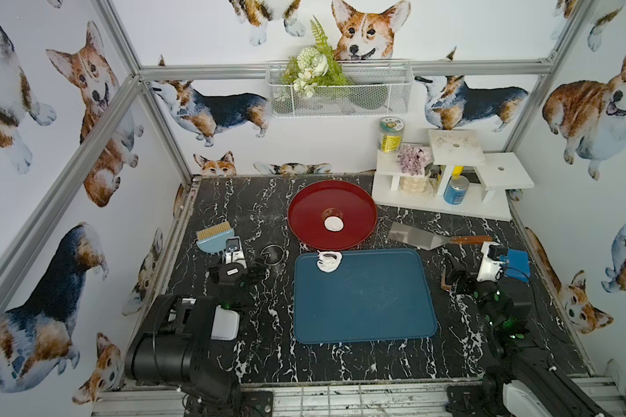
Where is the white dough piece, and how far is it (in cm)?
(328, 261), 98.3 cm
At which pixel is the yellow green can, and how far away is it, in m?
(390, 130), 1.032 m
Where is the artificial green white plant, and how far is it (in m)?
(313, 66), 0.801 m
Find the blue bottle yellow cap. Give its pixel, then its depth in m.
(456, 189), 1.082 m
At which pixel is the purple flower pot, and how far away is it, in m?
(415, 162), 0.966 m
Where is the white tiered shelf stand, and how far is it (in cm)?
(454, 174), 108.2 cm
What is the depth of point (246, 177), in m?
1.251
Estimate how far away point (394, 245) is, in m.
1.039
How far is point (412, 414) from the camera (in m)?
0.750
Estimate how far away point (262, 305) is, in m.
0.917
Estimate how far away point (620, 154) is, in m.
0.771
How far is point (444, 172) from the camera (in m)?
1.075
